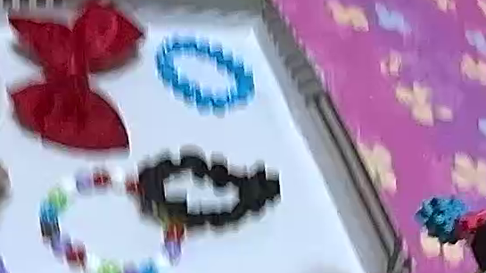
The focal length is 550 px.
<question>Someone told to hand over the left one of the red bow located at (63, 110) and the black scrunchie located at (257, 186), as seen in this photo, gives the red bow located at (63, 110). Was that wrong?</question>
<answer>no</answer>
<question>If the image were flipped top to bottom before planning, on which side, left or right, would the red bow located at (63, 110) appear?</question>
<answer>left</answer>
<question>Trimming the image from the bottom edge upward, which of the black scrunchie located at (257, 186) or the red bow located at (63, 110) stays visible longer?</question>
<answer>the red bow</answer>
